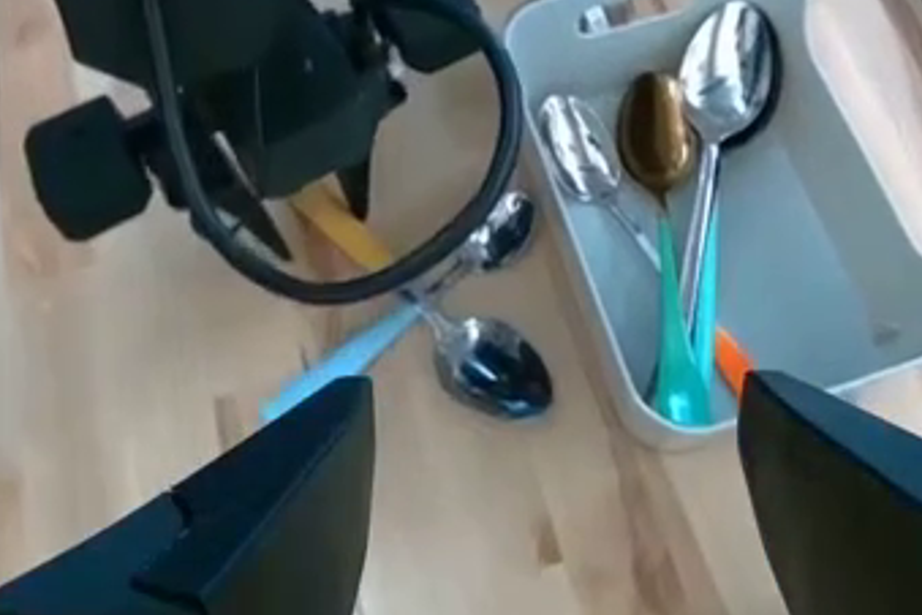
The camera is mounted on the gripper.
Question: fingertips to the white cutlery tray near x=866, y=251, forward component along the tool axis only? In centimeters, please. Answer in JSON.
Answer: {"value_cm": 27.2}

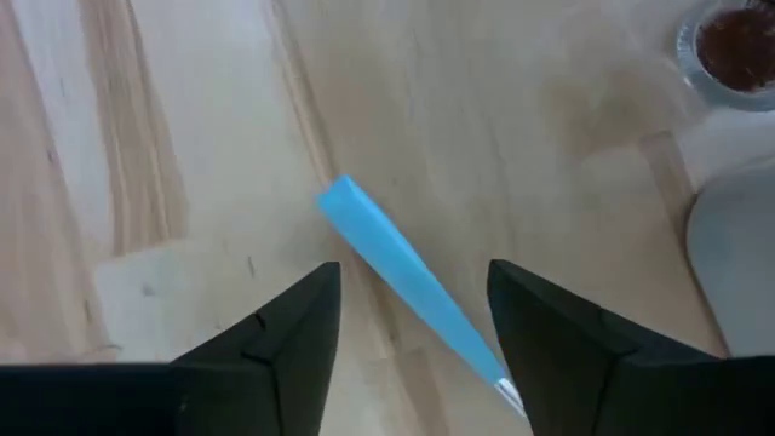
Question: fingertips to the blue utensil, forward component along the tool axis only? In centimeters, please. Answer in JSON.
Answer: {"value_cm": 2.7}

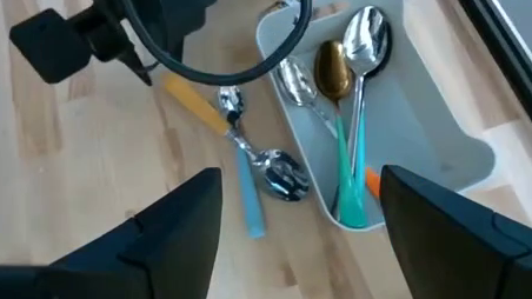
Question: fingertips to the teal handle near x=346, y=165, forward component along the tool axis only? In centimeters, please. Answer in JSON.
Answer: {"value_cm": 19.2}

